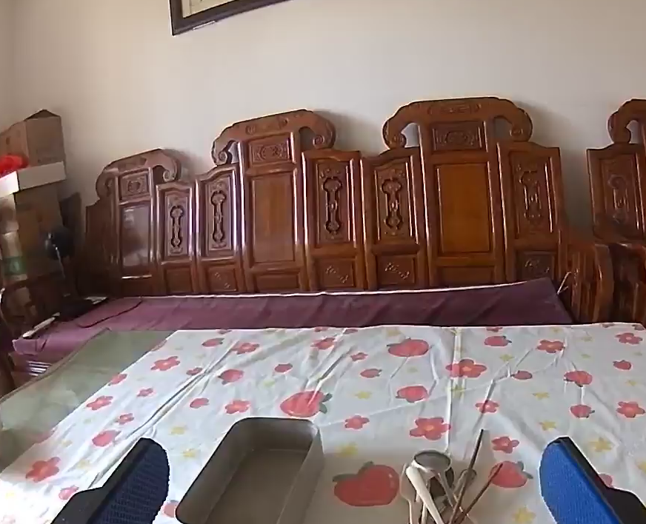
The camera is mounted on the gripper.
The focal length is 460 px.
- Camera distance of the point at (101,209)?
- 205.2 centimeters
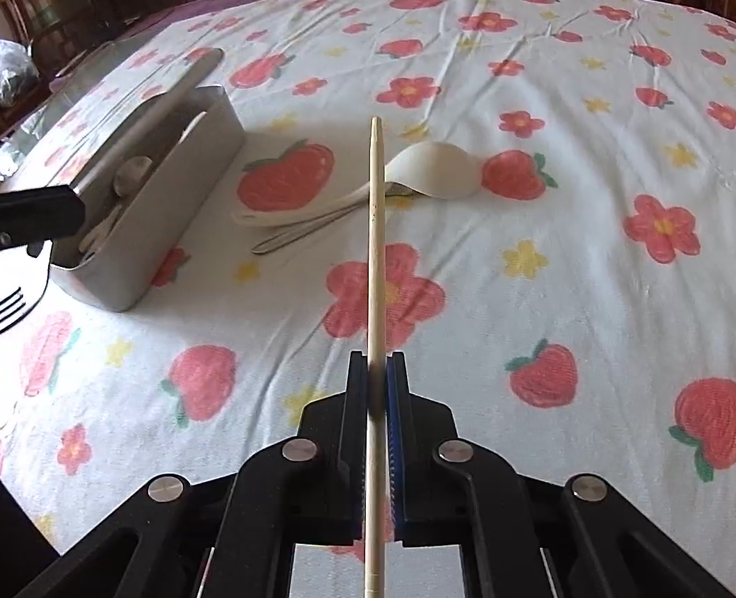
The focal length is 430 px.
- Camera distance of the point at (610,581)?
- 4.5 centimeters
